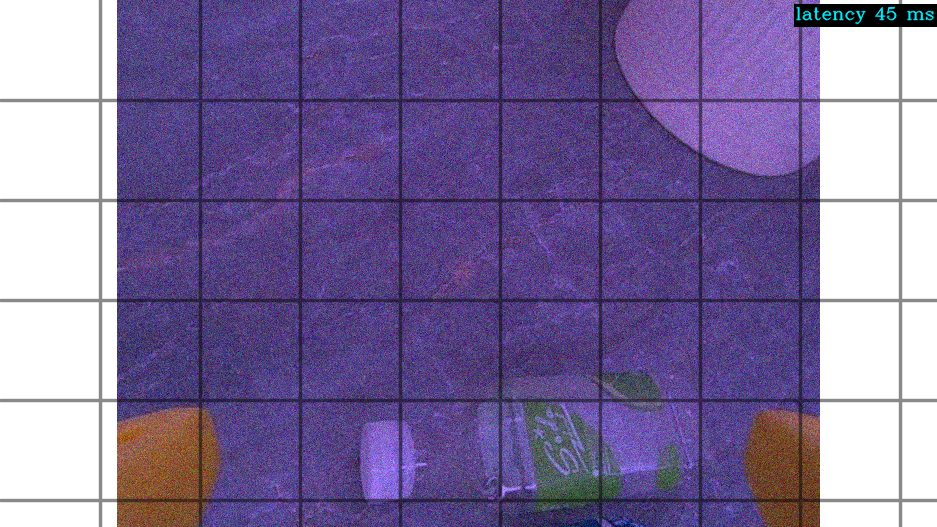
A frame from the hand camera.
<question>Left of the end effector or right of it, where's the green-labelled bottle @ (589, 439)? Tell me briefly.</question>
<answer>That's right.</answer>
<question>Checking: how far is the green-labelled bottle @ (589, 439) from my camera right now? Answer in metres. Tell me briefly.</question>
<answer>It's about 0.229m away.</answer>
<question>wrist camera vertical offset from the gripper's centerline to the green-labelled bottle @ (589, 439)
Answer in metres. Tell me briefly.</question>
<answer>0.106m down.</answer>
